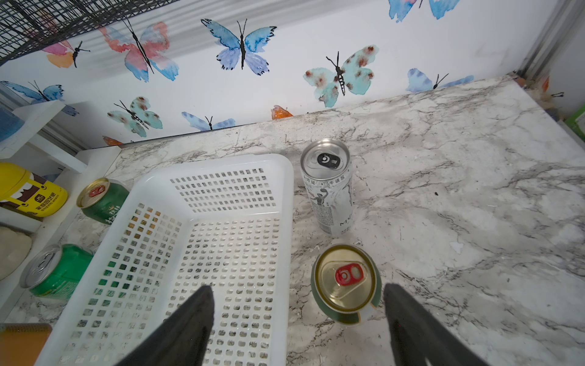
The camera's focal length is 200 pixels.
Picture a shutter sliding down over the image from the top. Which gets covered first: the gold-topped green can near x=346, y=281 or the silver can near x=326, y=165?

the silver can

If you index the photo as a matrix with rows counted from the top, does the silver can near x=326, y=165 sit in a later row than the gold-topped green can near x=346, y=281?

no

